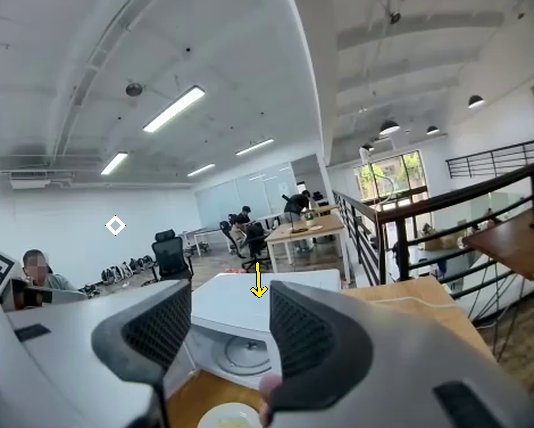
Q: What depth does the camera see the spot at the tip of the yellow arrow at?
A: The spot at the tip of the yellow arrow lies at roughly 0.44 m from the camera.
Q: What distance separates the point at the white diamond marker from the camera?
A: Looking through the camera, the point at the white diamond marker is about 3.51 m away.
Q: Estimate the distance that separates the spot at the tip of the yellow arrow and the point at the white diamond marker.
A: The vector from the spot at the tip of the yellow arrow to the point at the white diamond marker has a length of 5.06 m.
